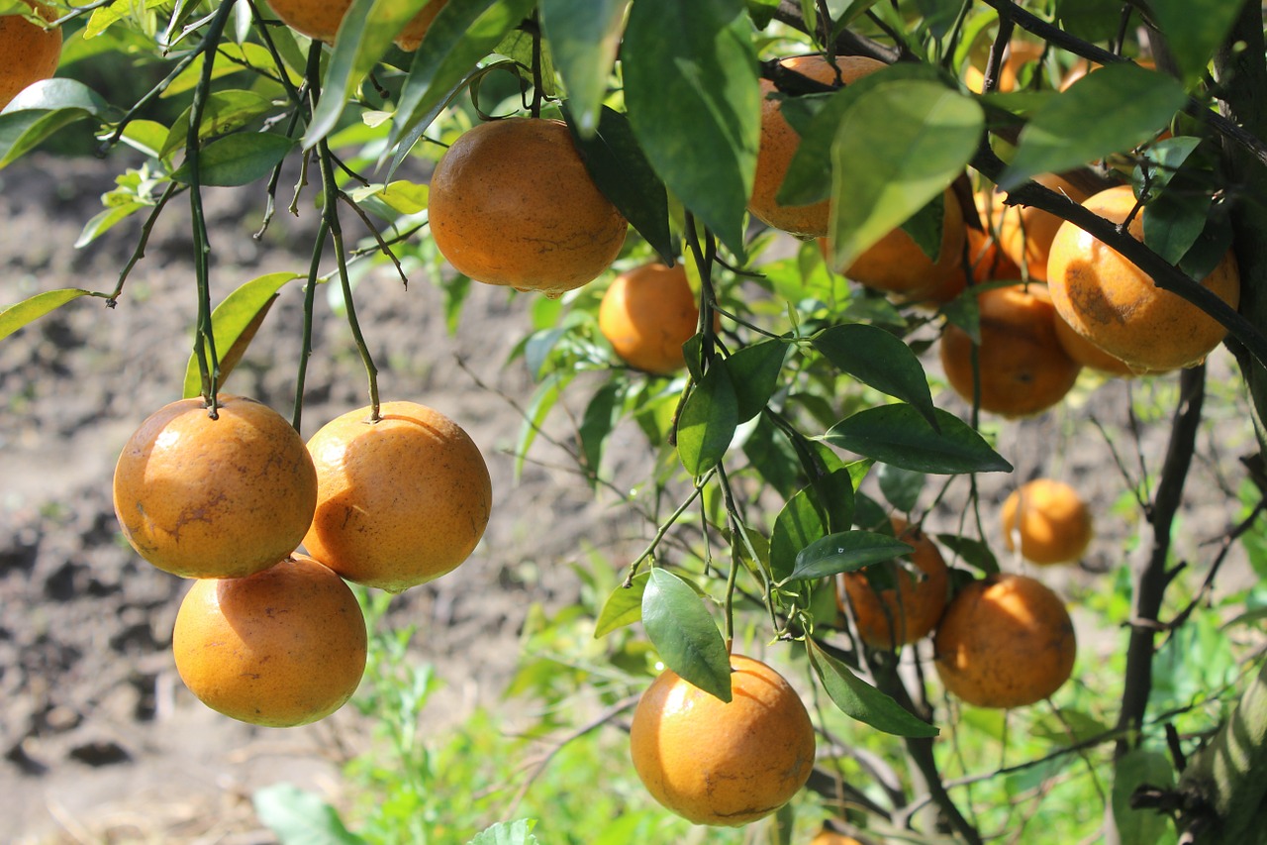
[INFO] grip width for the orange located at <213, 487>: 7.4 centimetres
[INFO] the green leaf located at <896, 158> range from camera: 44.8 centimetres
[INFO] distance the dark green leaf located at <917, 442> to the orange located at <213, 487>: 28.1 centimetres
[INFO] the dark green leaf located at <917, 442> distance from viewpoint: 67.4 centimetres
